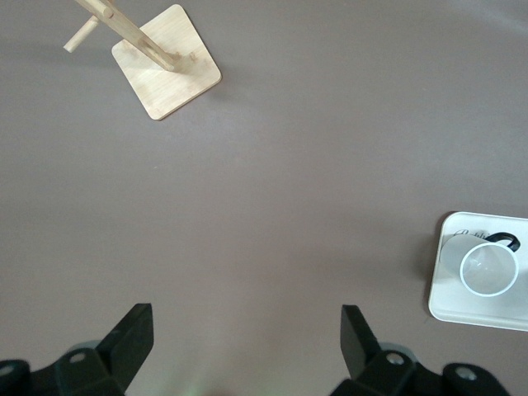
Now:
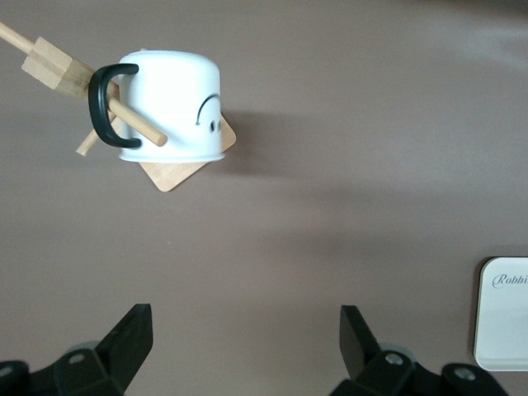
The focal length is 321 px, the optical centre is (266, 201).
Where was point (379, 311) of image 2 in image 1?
[340, 252]
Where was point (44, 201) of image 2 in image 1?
[55, 120]
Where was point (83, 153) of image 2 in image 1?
[70, 48]
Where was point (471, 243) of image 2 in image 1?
[435, 197]
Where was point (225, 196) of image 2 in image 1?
[207, 129]
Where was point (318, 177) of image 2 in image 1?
[293, 119]
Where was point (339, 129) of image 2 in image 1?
[316, 76]
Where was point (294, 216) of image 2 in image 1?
[267, 153]
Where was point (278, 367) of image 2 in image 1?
[241, 292]
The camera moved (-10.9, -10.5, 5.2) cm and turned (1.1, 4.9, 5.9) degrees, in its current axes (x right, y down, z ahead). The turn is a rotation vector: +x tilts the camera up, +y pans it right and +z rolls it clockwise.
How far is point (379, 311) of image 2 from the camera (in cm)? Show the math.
Same point in image 1: (340, 252)
Lens distortion: small
Without the rotation = (340, 252) rotated by (-1.1, -4.9, -5.9) degrees = (317, 251)
Shift in x = 317 - 379 = -62 px
Pixels from centre = 317 - 266 = 51 px
Depth = (focal length * move right - pixels from centre * move ahead) / shift = (321 * (-10.9) - 51 * 5.2) / (-62) = (-3498.9 - 265.2) / (-62) = -3764.1 / (-62) = 60.7 cm
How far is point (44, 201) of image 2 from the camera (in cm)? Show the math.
Same point in image 1: (55, 120)
Lens distortion: small
Without the rotation = (55, 120) rotated by (-1.1, -4.9, -5.9) degrees = (7, 146)
Shift in y = 146 - 201 = -55 px
Pixels from centre = 146 - 201 = -55 px
Depth = (focal length * move down - pixels from centre * move ahead) / shift = (321 * (-10.5) - (-55) * 5.2) / (-55) = (-3370.5 - (-286)) / (-55) = -3084.5 / (-55) = 56.1 cm
